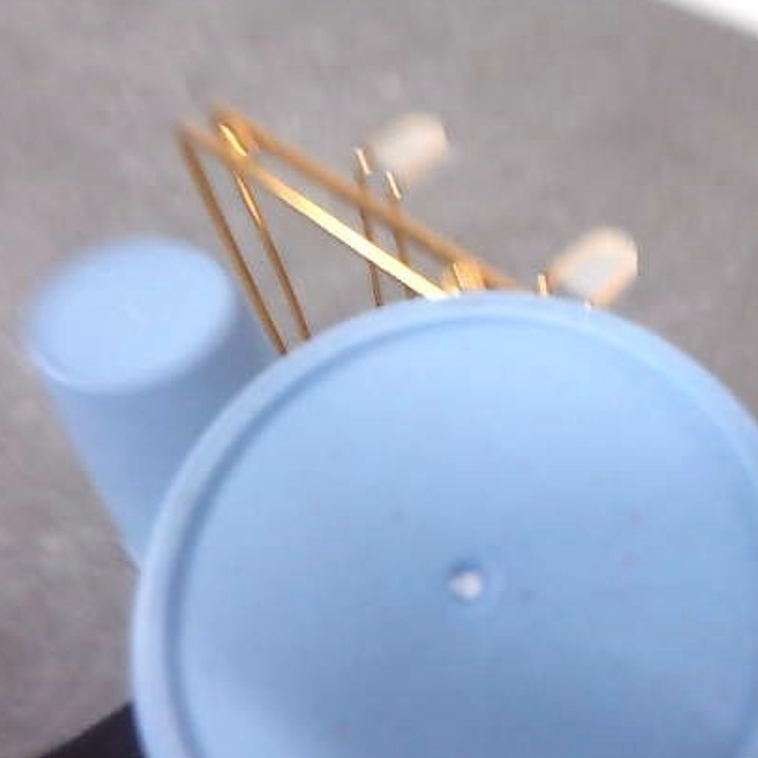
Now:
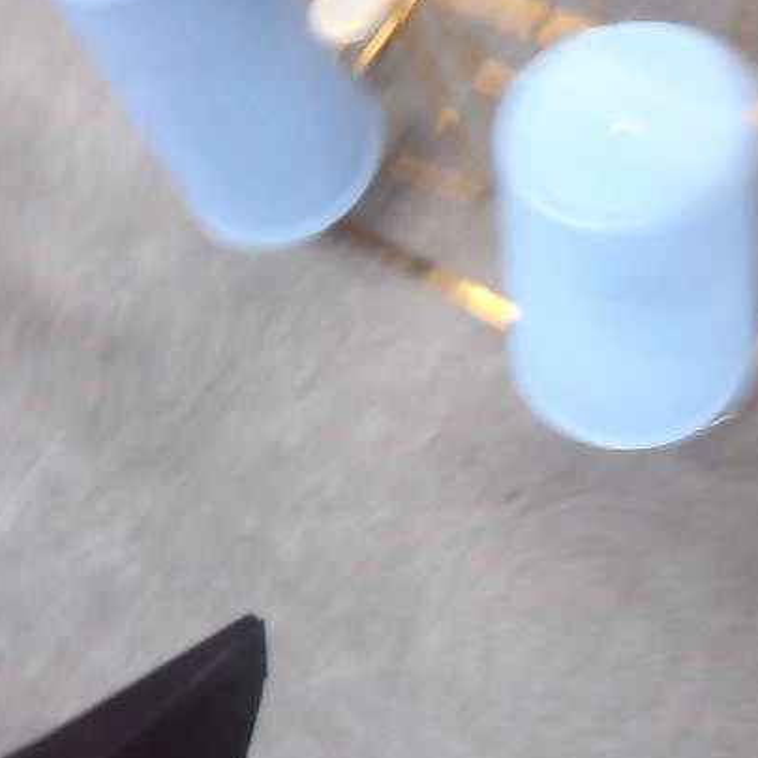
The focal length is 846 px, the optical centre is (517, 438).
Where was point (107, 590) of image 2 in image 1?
out of view
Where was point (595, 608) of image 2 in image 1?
out of view
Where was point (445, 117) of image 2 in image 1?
hidden
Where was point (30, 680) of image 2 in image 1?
out of view
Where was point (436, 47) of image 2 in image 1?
hidden
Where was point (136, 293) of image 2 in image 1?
[32, 586]
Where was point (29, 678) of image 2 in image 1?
out of view
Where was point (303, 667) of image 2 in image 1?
out of view
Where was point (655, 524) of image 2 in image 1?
out of view
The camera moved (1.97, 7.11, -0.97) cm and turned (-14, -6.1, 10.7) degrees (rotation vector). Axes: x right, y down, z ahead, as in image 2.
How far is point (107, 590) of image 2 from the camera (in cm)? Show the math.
In image 1: out of view, so can't triangulate
Depth by eye ≈ 34.9 cm
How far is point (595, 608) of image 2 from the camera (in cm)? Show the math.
In image 1: out of view, so can't triangulate
Depth by eye ≈ 30.7 cm
